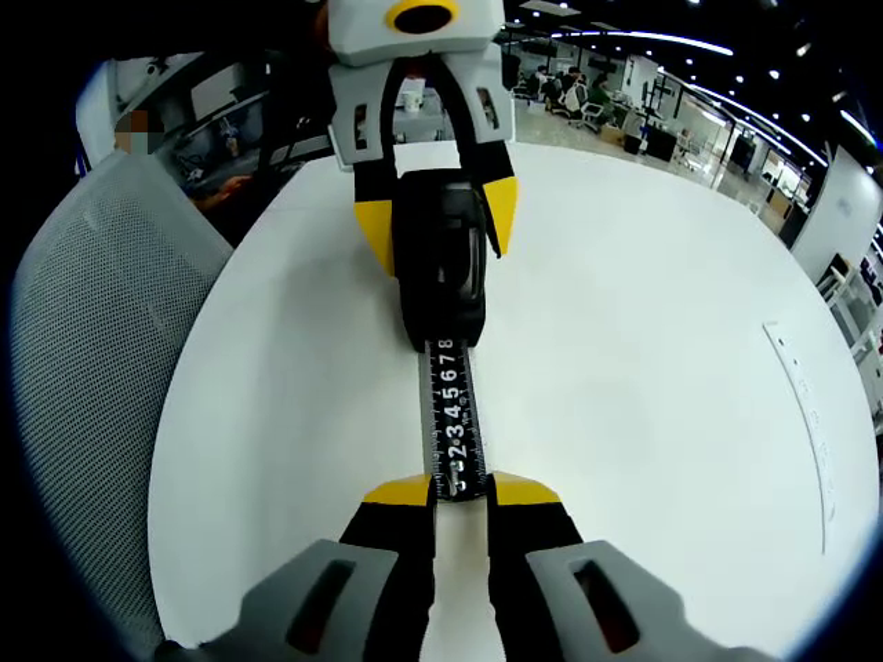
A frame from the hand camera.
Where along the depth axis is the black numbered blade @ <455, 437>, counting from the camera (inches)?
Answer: It's about 4.9 in away.
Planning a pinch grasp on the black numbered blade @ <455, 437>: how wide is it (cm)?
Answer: It measures about 2.1 cm.
